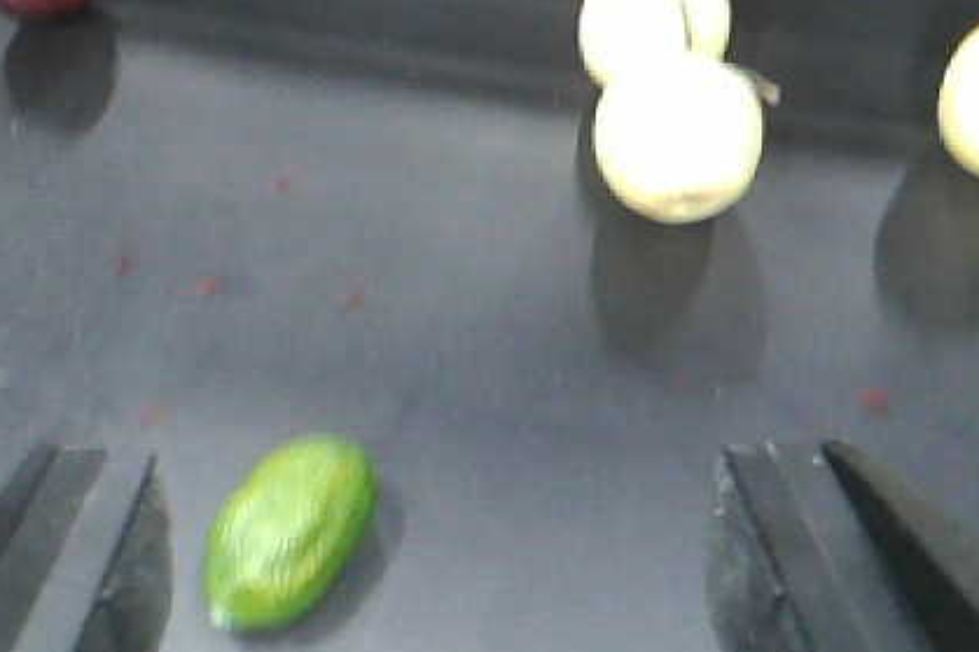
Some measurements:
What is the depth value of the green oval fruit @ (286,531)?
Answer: 44.1 centimeters.
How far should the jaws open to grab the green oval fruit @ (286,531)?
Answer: 5.1 centimeters.
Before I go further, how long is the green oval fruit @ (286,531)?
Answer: 8.3 centimeters.
